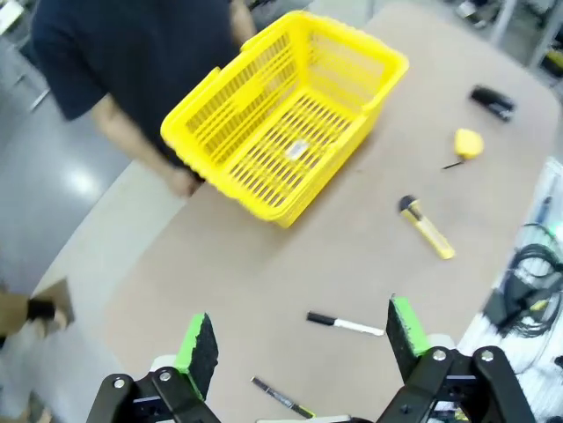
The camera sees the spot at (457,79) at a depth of 650 mm.
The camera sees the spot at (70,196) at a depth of 1839 mm.
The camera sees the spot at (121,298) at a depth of 593 mm.
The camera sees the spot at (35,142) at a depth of 2118 mm.
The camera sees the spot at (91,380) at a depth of 1382 mm.
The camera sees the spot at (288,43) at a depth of 558 mm.
